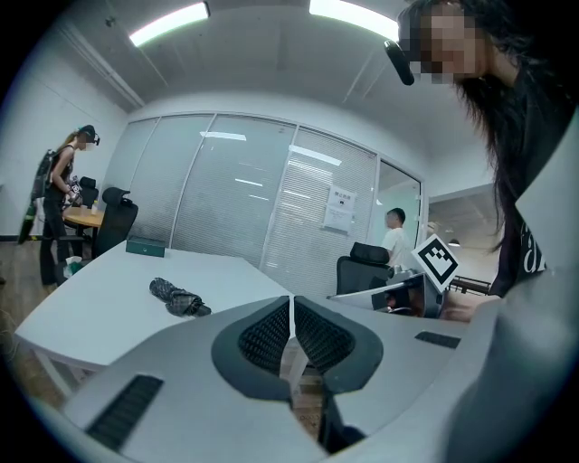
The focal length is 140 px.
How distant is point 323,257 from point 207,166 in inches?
63.58

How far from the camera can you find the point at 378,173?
4.762 feet

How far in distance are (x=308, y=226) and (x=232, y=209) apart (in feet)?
2.631

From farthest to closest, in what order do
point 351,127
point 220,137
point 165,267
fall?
point 351,127 > point 220,137 > point 165,267

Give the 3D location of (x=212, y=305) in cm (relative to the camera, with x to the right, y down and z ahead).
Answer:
(-29.1, 27.9, 43.3)

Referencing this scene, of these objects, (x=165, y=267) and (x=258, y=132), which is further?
(x=258, y=132)

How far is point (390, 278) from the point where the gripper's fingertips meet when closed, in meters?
0.181

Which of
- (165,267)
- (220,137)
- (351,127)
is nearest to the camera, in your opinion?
(165,267)

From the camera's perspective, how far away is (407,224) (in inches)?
60.37

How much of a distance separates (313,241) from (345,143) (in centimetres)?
127.1

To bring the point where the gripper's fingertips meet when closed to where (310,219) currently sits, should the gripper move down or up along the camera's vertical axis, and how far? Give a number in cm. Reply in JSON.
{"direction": "up", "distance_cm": 17.3}

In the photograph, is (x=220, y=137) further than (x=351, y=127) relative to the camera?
No

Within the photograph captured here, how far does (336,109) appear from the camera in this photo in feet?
4.686

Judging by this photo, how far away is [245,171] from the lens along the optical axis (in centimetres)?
134.6

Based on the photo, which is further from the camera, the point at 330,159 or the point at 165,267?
the point at 330,159

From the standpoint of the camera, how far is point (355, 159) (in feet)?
4.769

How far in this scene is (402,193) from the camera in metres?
1.534

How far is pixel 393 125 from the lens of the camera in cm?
149.3

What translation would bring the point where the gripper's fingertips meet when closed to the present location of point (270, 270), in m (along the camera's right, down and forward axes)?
(-0.204, 0.358, 1.249)

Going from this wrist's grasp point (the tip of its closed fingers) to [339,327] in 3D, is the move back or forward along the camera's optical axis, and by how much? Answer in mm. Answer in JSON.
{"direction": "back", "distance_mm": 51}

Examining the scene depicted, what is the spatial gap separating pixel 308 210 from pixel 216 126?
152.9 centimetres

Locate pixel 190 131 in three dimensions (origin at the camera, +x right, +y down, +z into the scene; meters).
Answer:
(-1.267, -1.266, 1.279)

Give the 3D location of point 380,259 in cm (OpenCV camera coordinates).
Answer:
(77.8, 25.2, 104.1)

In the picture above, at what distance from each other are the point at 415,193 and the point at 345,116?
149.9cm

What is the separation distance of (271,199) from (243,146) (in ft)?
2.337

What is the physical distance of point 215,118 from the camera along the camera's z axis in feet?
4.306

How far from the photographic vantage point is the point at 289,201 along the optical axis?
138.3cm
